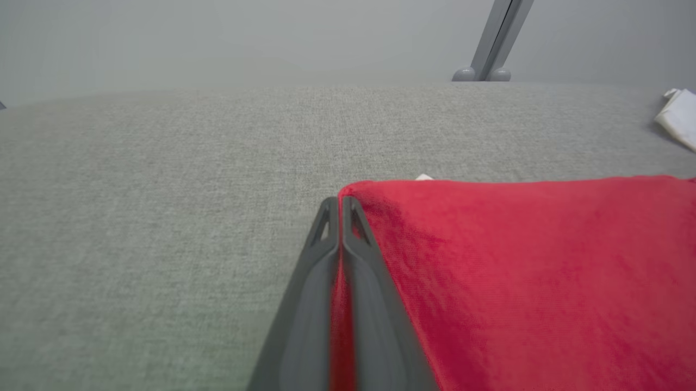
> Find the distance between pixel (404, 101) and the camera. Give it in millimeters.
199
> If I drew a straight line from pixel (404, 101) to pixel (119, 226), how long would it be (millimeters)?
187
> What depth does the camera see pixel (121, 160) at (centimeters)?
15
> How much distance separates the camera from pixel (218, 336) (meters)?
0.09
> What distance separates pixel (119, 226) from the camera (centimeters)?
12
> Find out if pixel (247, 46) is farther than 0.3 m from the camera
yes
